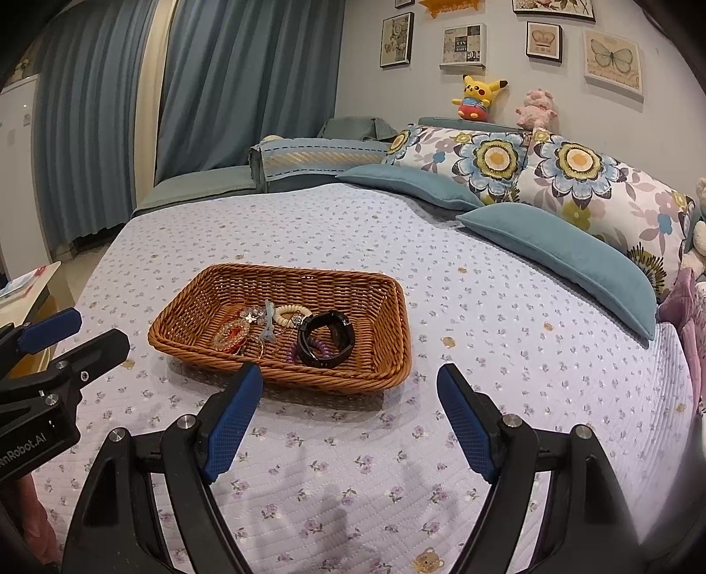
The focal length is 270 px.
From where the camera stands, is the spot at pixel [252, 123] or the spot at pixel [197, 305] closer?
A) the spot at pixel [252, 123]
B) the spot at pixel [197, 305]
B)

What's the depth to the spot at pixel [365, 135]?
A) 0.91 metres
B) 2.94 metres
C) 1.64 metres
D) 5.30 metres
C)

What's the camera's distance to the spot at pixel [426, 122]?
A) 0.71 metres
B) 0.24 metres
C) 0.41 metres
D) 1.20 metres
D)

